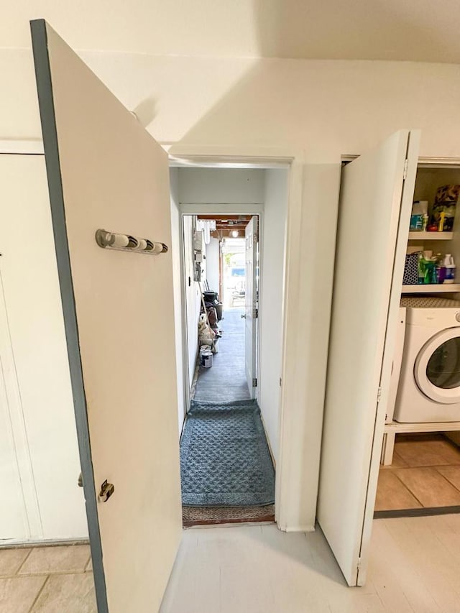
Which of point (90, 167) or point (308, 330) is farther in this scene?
point (308, 330)

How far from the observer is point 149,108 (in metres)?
1.21

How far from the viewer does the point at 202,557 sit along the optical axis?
1.43 metres

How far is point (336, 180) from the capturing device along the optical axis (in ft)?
4.15

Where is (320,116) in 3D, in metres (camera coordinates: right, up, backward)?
(0.44, 0.92, -1.25)

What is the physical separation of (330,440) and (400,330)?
942 mm

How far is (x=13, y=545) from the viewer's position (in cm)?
147

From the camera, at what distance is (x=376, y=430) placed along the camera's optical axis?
1114 mm

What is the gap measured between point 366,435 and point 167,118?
170 centimetres

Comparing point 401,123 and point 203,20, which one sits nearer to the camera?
point 203,20

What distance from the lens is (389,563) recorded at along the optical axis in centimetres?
138

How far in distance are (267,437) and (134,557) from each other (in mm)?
1604

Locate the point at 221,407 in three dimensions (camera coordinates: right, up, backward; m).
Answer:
(-0.10, -1.13, -2.89)

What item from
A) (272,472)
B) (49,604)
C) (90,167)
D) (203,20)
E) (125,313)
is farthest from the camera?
(272,472)

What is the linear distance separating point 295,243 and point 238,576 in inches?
68.5

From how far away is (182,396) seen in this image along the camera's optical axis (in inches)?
99.3

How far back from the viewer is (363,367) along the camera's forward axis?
1.12 metres

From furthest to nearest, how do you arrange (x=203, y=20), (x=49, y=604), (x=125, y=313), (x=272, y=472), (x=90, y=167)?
(x=272, y=472)
(x=49, y=604)
(x=203, y=20)
(x=125, y=313)
(x=90, y=167)

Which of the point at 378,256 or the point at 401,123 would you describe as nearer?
the point at 378,256

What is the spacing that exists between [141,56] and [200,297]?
3976 mm

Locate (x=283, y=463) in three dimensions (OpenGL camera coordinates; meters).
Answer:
(0.31, -0.92, -1.50)

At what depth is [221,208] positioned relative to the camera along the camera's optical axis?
8.04 ft

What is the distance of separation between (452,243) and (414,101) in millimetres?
1252
